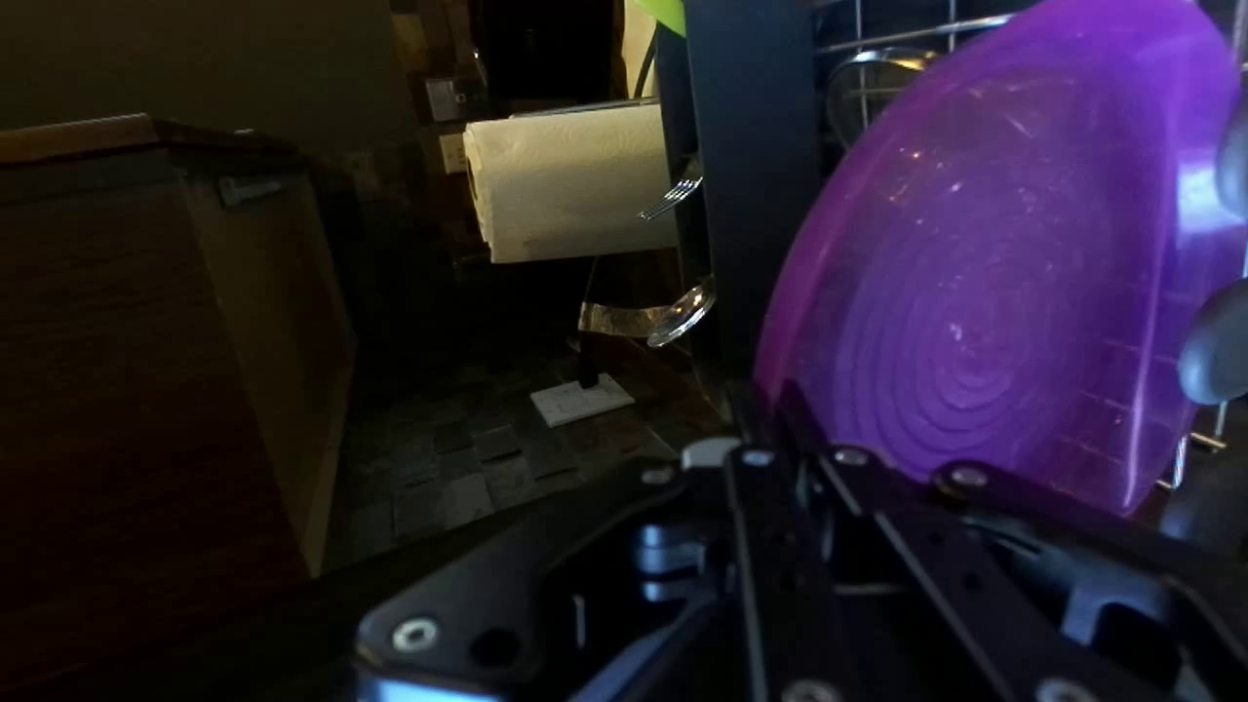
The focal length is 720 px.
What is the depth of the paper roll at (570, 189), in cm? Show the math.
Physical size ~ 13.4 cm
Edge pixels: (562, 113), (577, 255)
Size in the image = sqrt((577 - 562)**2 + (255 - 113)**2) = 143 px
Distance from the camera = focal length * physical size / size in the image = 720 * 13.4 / 143 = 67.5 cm
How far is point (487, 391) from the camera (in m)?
1.064
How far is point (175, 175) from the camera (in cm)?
51.0
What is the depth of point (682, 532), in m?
0.121
